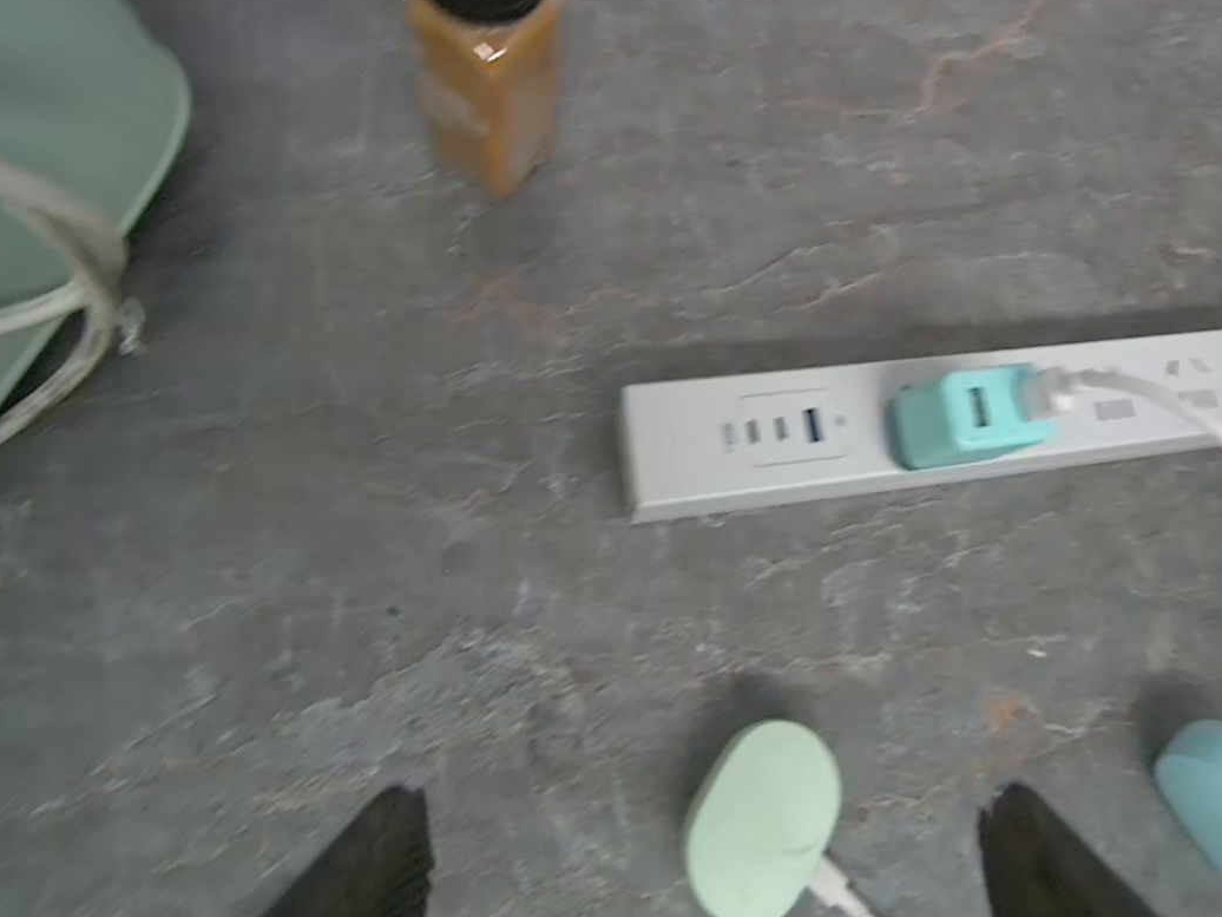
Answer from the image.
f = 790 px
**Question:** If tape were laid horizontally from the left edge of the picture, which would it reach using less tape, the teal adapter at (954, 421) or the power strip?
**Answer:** the power strip

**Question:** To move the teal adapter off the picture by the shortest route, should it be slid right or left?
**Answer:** right

